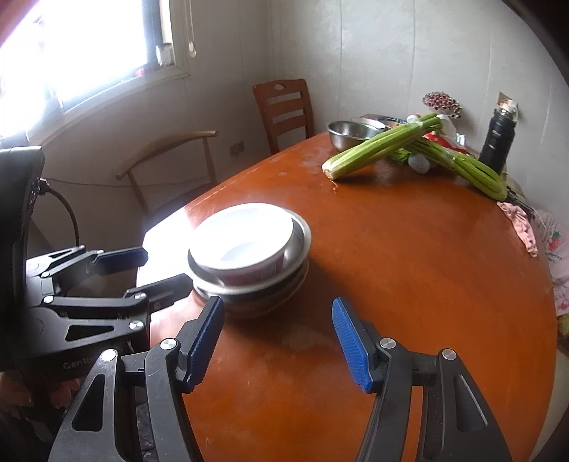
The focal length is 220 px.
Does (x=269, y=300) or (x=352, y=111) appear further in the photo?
(x=352, y=111)

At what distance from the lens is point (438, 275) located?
268 millimetres

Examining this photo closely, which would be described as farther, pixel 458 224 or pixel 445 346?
pixel 458 224

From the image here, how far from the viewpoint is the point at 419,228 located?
337 mm

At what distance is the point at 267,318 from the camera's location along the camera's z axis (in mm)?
245

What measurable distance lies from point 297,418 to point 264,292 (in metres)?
0.135

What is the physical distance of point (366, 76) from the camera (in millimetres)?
849

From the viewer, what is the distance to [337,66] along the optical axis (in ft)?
2.939

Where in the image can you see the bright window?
[78, 46]

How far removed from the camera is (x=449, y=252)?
0.971 feet

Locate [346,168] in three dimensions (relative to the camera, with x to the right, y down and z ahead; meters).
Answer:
(0.136, -0.153, 0.418)

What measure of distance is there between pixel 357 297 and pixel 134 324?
9.57 inches

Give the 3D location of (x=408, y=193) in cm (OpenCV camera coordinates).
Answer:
(27.7, -10.8, 41.2)

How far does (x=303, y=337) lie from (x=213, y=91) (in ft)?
3.915

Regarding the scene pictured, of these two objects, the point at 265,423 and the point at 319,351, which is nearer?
the point at 265,423

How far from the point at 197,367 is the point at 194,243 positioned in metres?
0.161

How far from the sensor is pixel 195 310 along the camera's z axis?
0.830 feet

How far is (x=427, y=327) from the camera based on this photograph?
21.8 cm
